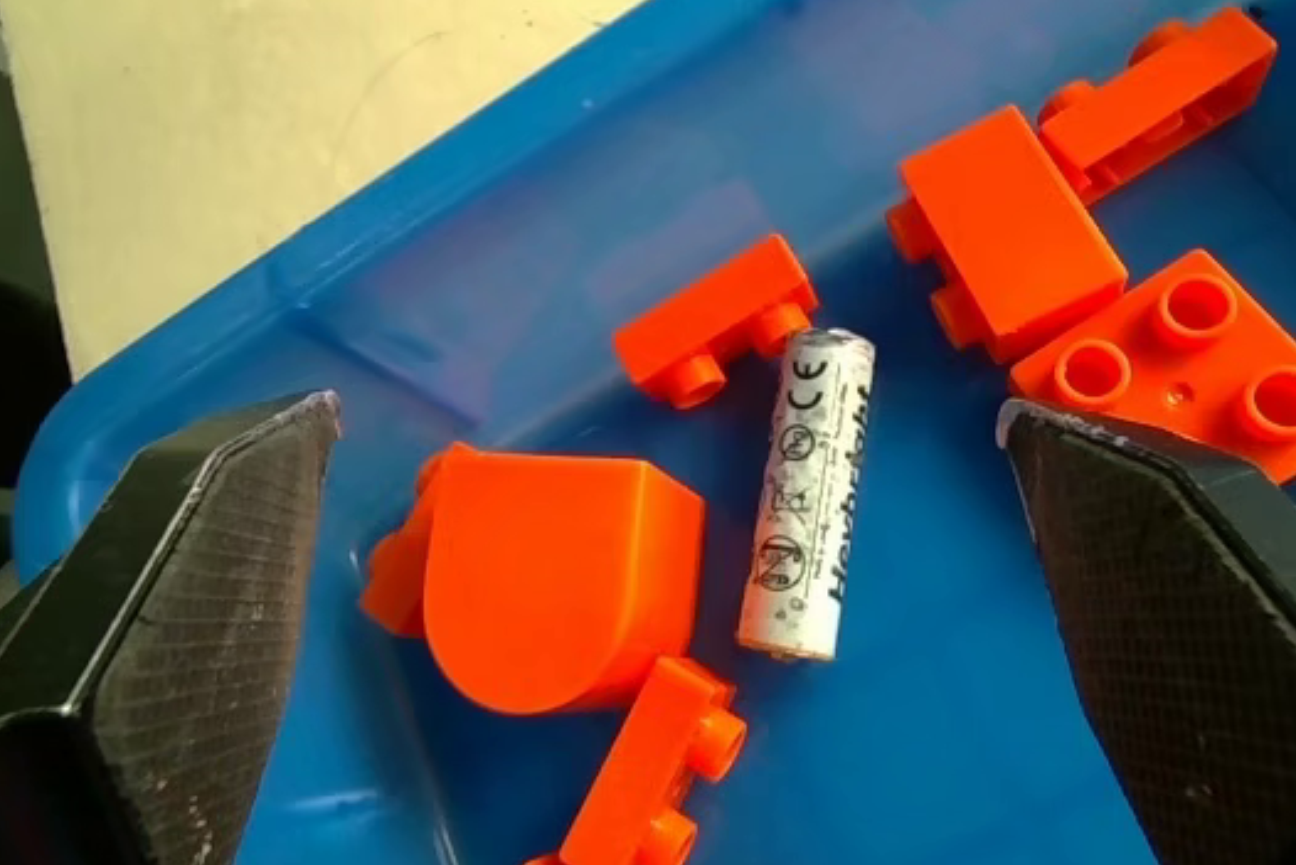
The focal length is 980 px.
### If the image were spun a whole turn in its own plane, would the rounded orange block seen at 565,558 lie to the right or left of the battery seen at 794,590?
left

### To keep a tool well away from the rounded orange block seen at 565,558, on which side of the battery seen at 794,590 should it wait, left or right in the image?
right

